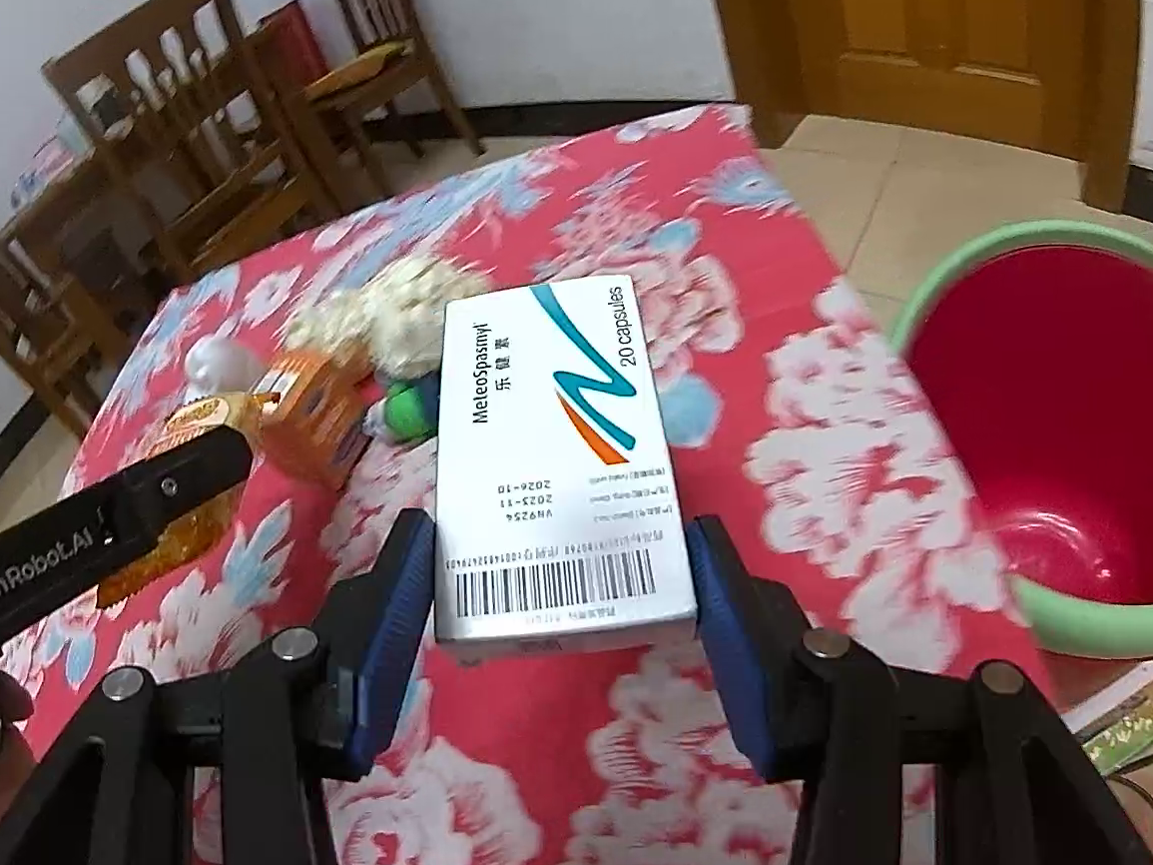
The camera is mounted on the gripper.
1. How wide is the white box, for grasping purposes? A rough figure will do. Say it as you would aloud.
five centimetres
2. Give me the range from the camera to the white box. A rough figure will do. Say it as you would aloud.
twelve centimetres
